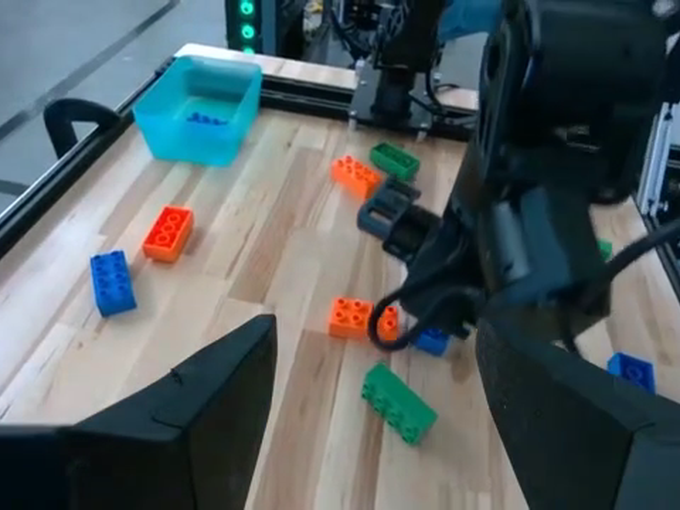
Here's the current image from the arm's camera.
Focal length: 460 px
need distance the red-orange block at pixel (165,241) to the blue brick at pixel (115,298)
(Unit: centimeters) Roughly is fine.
Estimated: 8 centimeters.
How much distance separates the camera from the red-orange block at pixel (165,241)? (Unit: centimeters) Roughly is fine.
Around 47 centimeters.
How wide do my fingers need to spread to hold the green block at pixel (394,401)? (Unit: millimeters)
Looks like 31 millimeters.
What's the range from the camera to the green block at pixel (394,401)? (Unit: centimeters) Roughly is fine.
That's 37 centimeters.
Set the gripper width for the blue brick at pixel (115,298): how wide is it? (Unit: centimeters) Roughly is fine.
Roughly 3 centimeters.
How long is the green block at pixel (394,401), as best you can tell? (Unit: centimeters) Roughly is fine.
around 6 centimeters
